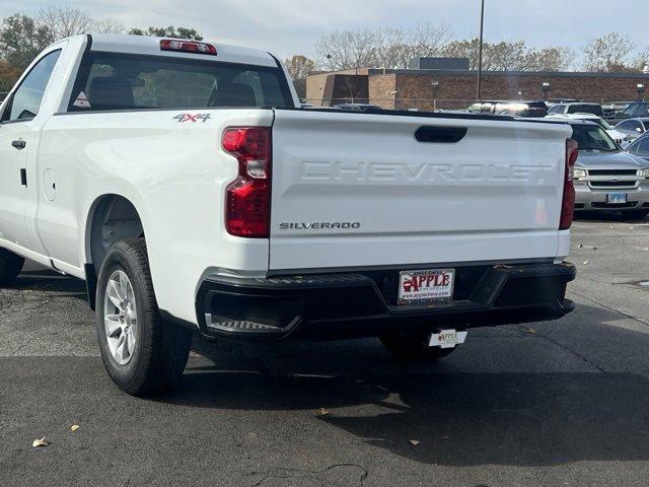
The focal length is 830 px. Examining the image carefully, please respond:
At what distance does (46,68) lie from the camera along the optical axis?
6355mm

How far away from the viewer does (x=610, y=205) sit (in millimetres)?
13719

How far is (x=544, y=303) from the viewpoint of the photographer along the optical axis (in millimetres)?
4590

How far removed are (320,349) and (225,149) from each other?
2.53 metres

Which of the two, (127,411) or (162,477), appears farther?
(127,411)

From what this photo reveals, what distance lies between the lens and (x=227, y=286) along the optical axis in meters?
3.85

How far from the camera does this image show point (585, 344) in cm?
630

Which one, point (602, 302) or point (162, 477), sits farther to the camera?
point (602, 302)

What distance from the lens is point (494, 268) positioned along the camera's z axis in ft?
14.7

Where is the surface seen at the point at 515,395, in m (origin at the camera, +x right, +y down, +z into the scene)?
(1.18, 0.94, 5.11)

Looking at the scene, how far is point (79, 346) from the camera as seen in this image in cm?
586

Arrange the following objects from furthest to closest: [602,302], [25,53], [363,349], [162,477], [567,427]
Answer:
[25,53]
[602,302]
[363,349]
[567,427]
[162,477]

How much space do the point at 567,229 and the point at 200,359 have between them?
2.56 meters

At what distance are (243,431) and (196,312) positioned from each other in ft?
2.49

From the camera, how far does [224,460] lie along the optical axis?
3990 millimetres

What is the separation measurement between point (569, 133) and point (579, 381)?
67.5 inches

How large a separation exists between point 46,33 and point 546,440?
6408 cm

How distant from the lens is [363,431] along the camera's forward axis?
174 inches

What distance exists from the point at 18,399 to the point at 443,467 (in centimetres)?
245

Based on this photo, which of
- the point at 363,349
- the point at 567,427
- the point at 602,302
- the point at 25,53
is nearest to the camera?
the point at 567,427

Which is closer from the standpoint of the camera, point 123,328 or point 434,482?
point 434,482

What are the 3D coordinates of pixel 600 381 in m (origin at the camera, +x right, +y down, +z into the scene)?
(1.80, 0.90, 5.40)

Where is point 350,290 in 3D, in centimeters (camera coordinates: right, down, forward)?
(12, 23, 399)
